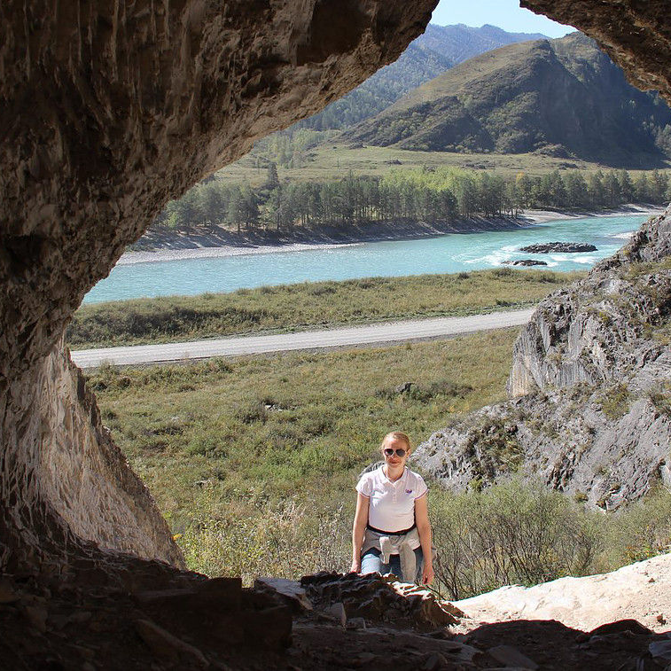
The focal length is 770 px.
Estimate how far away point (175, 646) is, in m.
3.182
